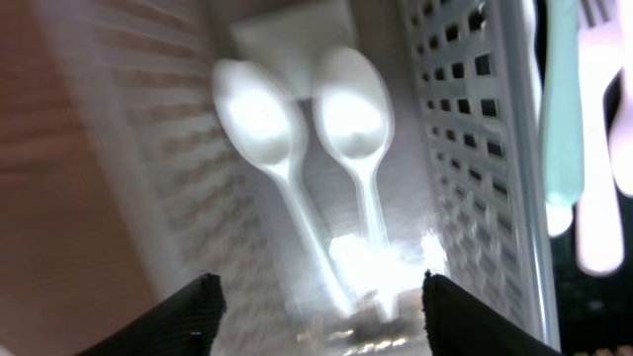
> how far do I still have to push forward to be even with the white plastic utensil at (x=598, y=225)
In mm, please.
About 83 millimetres
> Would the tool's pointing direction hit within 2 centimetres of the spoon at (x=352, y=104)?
No
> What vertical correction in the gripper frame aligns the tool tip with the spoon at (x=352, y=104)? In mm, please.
Up by 32 millimetres
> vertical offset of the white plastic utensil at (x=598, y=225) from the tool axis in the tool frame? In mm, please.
Down by 33 millimetres
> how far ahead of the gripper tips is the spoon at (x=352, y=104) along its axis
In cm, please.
About 10.2 centimetres
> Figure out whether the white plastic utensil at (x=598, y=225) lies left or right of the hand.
Right
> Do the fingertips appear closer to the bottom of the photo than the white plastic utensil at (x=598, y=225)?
Yes
